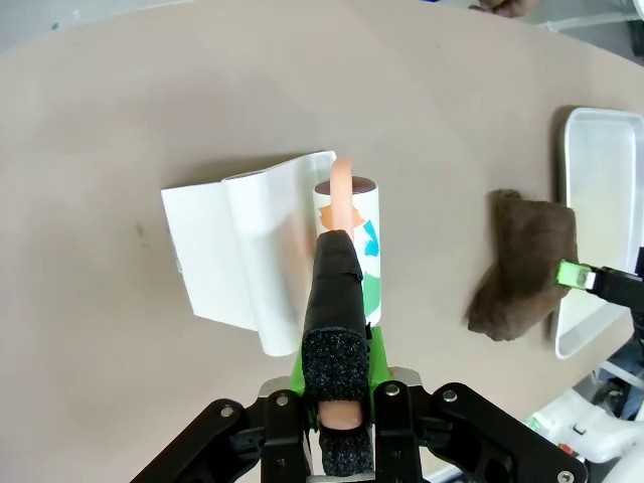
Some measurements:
Need depth of the spot at pixel x=597, y=329 from the camera.
1: 0.500 m 2: 0.299 m
1

Need depth of the spot at pixel x=331, y=75 from the camera.
1: 0.266 m 2: 0.506 m
1

Need depth of the spot at pixel x=146, y=344 from the camera.
1: 0.525 m 2: 1.020 m 3: 0.270 m 4: 0.139 m
3

